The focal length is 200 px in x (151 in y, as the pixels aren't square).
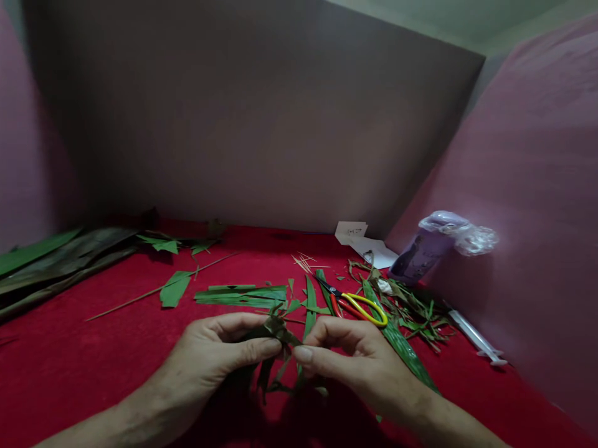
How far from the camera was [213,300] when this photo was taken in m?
0.313

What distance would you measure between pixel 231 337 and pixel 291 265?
25.6 centimetres

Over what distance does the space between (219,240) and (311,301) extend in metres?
0.289

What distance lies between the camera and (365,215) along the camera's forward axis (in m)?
0.630

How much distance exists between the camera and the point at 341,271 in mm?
451

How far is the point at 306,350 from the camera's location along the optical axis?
17.1 centimetres

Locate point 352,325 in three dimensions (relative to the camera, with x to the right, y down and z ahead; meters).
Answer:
(0.050, 0.127, 0.181)

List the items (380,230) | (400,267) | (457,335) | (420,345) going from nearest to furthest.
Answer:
(420,345) < (457,335) < (400,267) < (380,230)

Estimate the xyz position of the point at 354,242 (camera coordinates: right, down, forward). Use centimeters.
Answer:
(17.1, 7.5, 59.3)

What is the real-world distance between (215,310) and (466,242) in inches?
18.40

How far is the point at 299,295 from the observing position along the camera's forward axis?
353mm

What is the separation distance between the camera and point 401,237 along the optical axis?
22.66 inches

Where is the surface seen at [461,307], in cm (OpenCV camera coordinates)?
(31.5, 21.5, 37.4)

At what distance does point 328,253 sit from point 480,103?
543 mm

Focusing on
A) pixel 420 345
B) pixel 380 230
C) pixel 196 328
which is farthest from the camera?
pixel 380 230

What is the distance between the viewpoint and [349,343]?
0.183 metres

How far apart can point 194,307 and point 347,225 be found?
0.500m

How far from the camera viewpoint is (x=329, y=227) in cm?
64.6

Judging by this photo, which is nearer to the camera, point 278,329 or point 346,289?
point 278,329

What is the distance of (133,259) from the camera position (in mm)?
380

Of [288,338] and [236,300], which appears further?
[236,300]

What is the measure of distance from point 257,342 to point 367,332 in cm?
10.0

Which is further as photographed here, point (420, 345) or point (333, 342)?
point (420, 345)
